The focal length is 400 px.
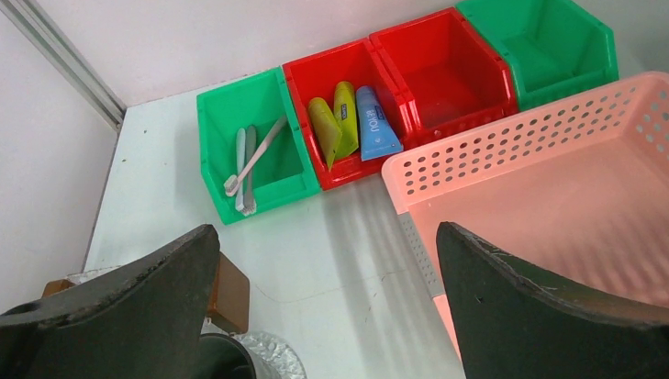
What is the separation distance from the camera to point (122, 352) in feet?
0.268

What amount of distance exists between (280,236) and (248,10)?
0.360 metres

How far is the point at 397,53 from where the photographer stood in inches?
21.61

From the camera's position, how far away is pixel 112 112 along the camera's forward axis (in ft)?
2.244

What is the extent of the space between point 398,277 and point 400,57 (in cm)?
31.3

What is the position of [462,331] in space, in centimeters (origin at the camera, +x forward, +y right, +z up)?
(12.0, 3.9, -4.3)

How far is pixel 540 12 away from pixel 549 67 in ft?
0.249

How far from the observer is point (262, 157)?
0.544 m

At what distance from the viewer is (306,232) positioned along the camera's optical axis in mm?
464

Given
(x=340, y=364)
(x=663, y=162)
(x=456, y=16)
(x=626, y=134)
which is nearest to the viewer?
(x=340, y=364)

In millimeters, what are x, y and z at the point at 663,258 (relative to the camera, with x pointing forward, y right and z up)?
(364, 302, -63)

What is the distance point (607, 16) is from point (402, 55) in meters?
0.308

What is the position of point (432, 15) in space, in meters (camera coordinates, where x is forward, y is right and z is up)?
(0.521, 0.131, 0.232)

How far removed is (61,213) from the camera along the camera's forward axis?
54.5cm

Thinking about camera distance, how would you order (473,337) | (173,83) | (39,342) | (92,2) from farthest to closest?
(173,83) > (92,2) > (473,337) > (39,342)

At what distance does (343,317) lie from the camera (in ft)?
1.302

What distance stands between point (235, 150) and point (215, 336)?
0.304 m

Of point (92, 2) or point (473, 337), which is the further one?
point (92, 2)

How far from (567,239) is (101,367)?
422 millimetres

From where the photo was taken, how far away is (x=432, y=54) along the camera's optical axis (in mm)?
562

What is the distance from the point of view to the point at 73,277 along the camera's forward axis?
1.340ft

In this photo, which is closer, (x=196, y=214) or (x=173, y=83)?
(x=196, y=214)

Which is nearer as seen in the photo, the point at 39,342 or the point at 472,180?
the point at 39,342
